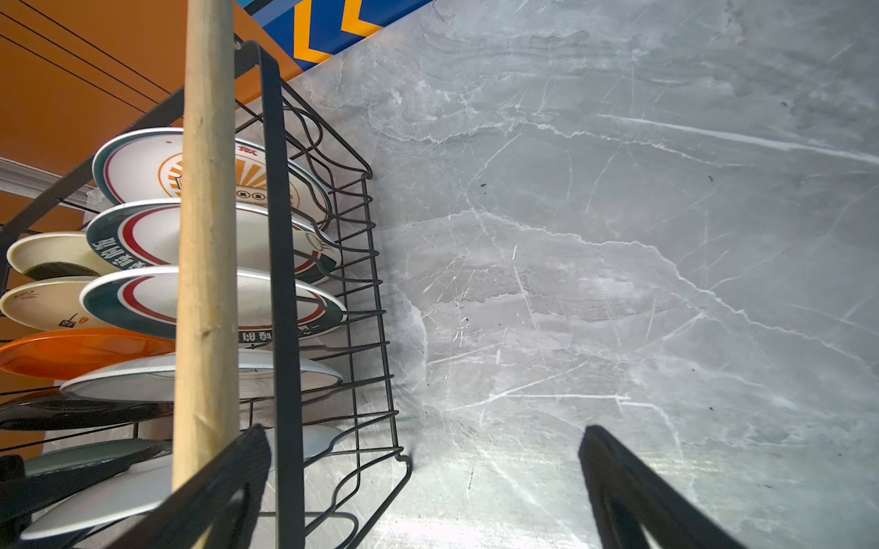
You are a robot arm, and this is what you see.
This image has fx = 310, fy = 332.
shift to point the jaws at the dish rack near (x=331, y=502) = 9.1 centimeters to the left / 23.3 centimeters down
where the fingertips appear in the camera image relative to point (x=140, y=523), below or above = above
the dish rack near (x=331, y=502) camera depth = 29.3 centimeters
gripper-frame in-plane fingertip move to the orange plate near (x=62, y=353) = 37.3 centimeters to the left / 13.0 centimeters down
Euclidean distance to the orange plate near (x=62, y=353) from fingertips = 43.7 centimeters
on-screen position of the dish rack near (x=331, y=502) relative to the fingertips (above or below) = below
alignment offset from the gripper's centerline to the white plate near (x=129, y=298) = 21.8 centimeters to the left / 3.5 centimeters down
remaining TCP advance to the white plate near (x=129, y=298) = 13.3 centimeters
